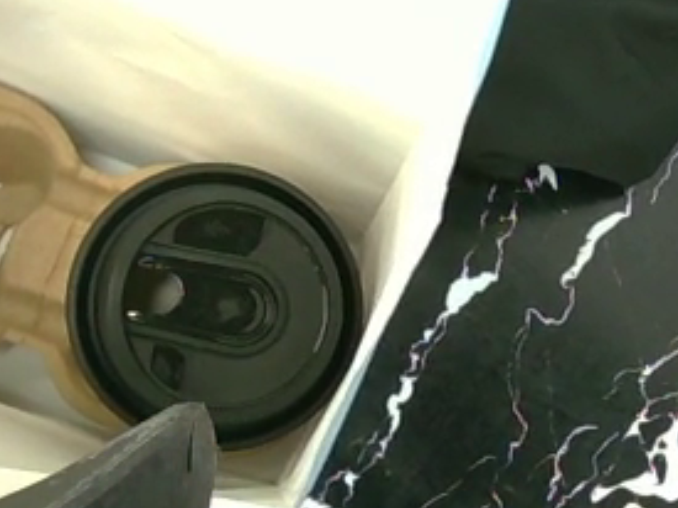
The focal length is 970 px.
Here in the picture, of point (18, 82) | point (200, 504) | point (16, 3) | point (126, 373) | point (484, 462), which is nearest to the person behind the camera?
point (200, 504)

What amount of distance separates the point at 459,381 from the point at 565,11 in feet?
0.55

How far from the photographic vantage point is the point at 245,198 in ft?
1.01

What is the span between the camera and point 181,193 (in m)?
0.31

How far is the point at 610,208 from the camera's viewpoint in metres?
0.45

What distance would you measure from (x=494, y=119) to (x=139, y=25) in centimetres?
15.3

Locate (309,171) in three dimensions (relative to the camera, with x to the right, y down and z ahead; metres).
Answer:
(-0.009, -0.029, 0.351)

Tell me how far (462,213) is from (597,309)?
7.8 cm

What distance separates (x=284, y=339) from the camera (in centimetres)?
30.3

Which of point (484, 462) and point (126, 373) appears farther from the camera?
point (484, 462)

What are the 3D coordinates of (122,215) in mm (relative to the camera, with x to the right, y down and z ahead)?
(-63, -11, 303)

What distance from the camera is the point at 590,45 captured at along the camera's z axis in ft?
1.33

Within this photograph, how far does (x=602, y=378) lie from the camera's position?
435 millimetres

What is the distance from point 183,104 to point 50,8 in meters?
0.05

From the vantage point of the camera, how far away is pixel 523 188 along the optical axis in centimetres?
45.1

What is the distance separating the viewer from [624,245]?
17.74 inches

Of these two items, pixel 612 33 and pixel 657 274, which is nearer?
pixel 612 33

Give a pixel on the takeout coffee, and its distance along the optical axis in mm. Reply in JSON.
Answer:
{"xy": [215, 302], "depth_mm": 303}
